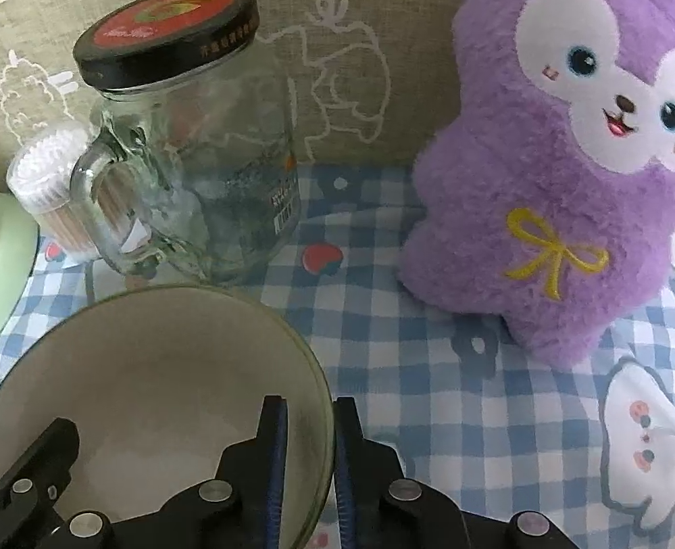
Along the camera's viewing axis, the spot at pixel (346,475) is 85 millimeters out.
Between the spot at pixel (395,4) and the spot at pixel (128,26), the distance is 126 millimeters.
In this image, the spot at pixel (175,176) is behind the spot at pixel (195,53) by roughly 35 millimeters.
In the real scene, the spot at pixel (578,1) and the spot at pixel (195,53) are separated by 135 millimeters, point to point.
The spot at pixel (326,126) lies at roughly 241 millimeters from the camera.
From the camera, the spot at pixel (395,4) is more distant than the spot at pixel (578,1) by 67 millimeters.
